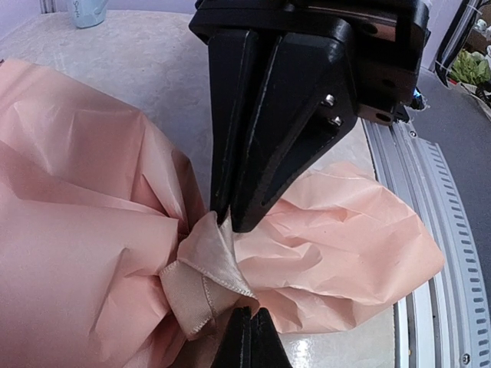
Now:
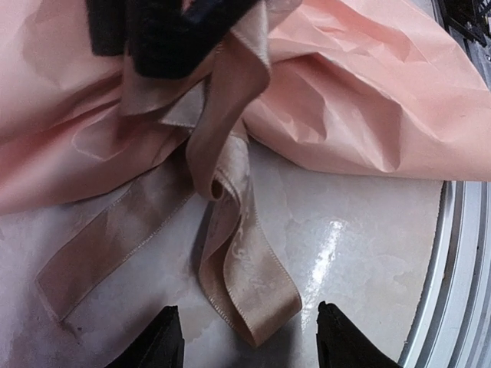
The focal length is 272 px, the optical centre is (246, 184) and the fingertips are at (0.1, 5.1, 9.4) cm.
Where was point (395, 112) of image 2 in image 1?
[347, 301]
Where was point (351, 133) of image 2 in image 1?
[319, 317]
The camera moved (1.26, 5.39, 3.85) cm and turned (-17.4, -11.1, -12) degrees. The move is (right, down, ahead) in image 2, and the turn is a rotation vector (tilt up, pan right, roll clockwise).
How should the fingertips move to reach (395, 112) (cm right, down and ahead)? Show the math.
In image 1: (347, 301)
Lens distortion: too large to triangulate
Depth ≈ 7.6 cm
Right of the camera ≈ 4.8 cm
Down from the camera ≈ -2.3 cm
From the fingertips = (right, down, depth) - fingertips = (4.8, -2.3, 7.6) - (0.1, 5.1, 9.4) = (4.7, -7.4, -1.8) cm
Between the fingers? no
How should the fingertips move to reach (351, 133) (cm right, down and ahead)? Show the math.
In image 1: (319, 317)
Lens distortion: too large to triangulate
Depth ≈ 8.8 cm
Right of the camera ≈ 3.6 cm
Down from the camera ≈ -1.8 cm
From the fingertips = (right, down, depth) - fingertips = (3.6, -1.8, 8.8) - (0.1, 5.1, 9.4) = (3.5, -6.9, -0.6) cm
Between the fingers? no
